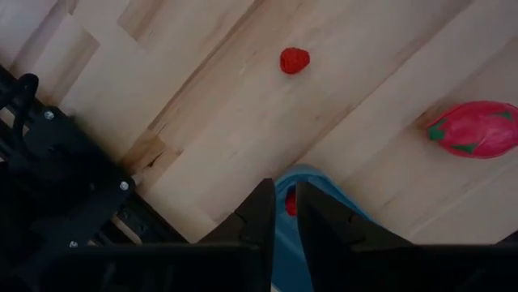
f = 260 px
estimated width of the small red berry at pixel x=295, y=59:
26 mm
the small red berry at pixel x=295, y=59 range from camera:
232 mm
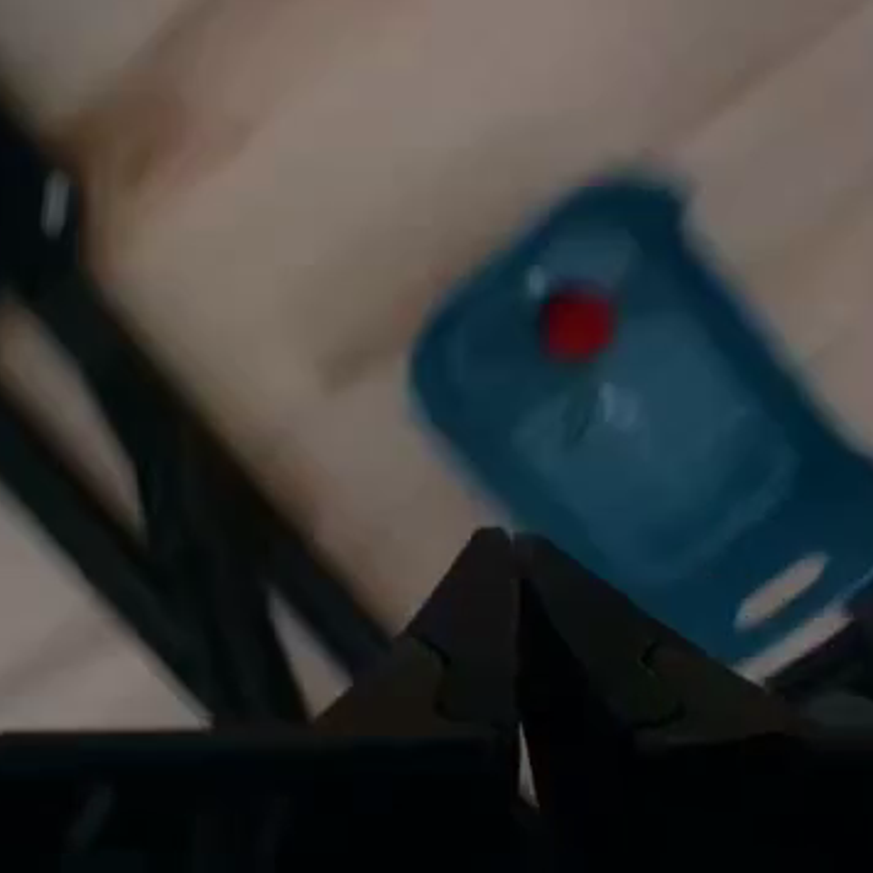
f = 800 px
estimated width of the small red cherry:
25 mm
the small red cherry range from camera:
286 mm
